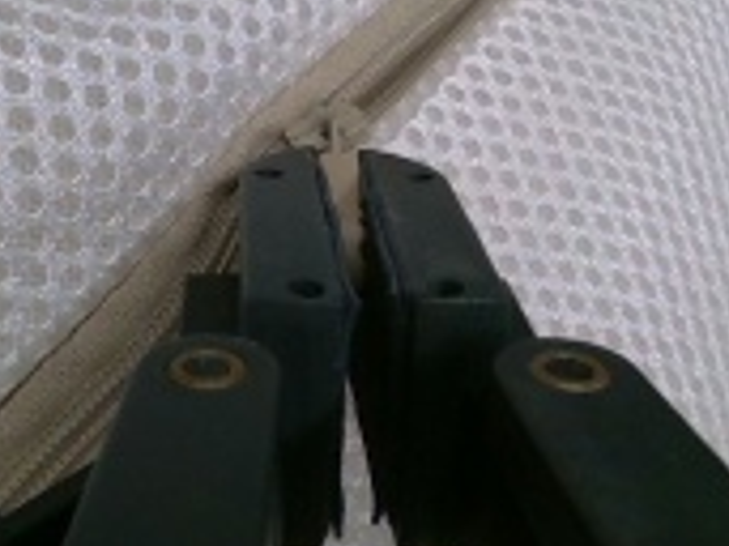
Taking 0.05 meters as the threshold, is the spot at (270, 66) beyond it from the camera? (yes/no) Yes.
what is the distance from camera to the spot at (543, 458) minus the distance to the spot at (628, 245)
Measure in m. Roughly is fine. -0.07 meters.
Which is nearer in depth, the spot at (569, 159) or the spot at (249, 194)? The spot at (249, 194).
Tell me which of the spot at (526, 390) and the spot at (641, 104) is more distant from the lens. The spot at (641, 104).
